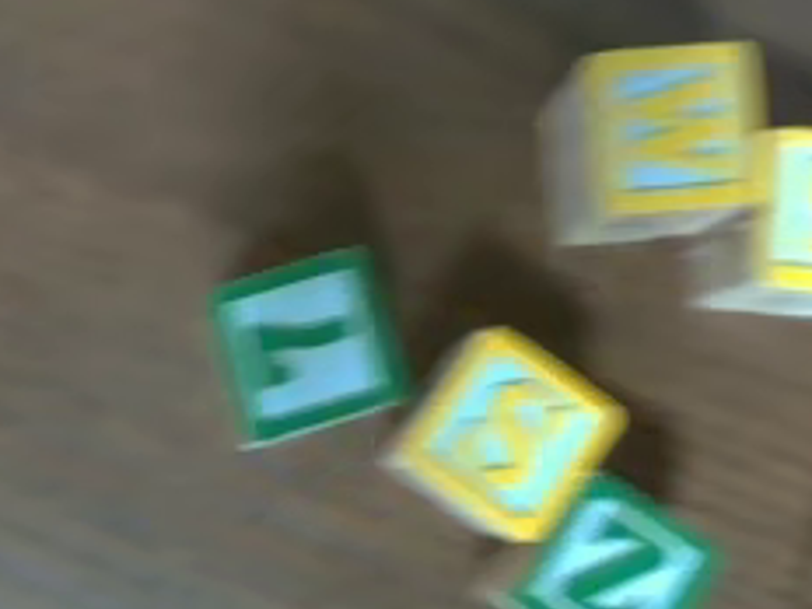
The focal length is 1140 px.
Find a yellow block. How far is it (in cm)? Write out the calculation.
Pixel: (670, 96)
Edge pixels: (588, 136), (762, 123)
Apparent size = √((762 - 588)² + (136 - 123)²) = 174 px
Physical size ≈ 3.3 cm
Depth = focal length · physical size / apparent size = 1140 · 3.3 / 174 = 21.6 cm
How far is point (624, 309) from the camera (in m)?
0.239
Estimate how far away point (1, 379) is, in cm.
23.6
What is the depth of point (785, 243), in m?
0.210
